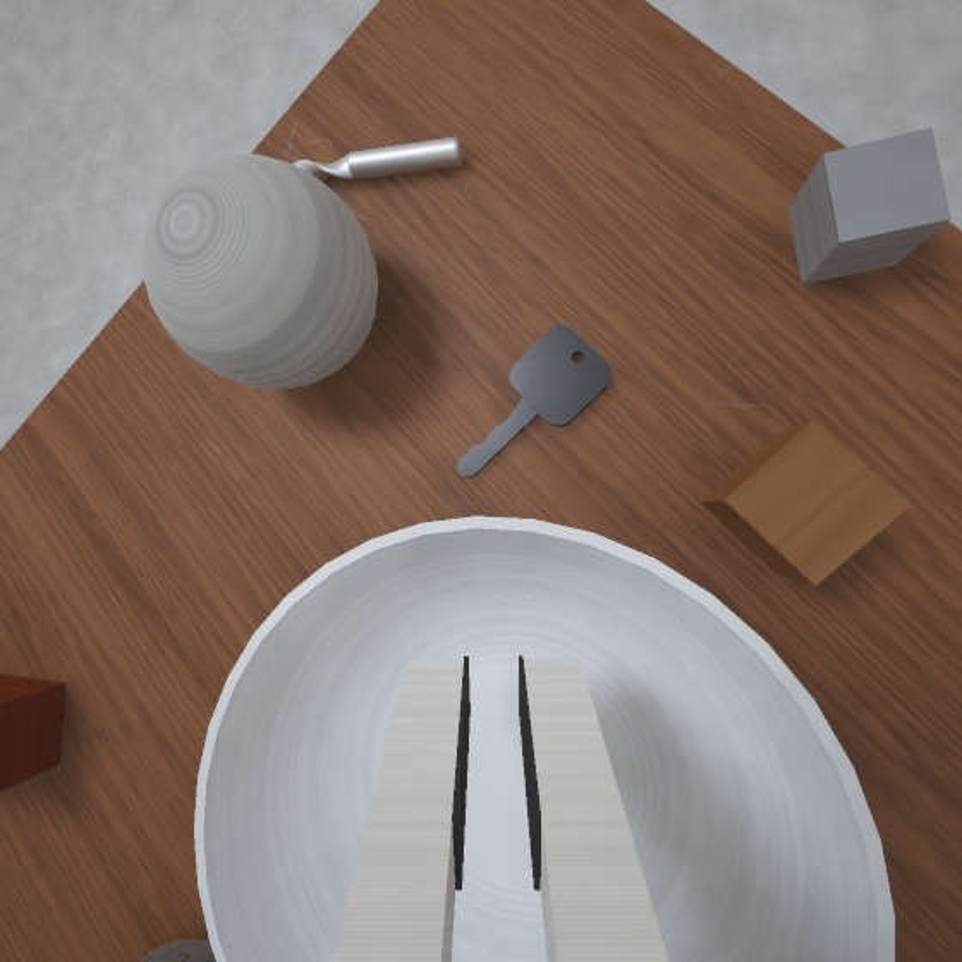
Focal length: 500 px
[INFO] side offset from the jaws to the bowl seen at (669, 706): 2 inches right
[INFO] the cube seen at (868, 207) left/right of gripper: right
[INFO] jaws-to-point (844, 201) translation: 4 inches right, then 4 inches up, then 2 inches forward
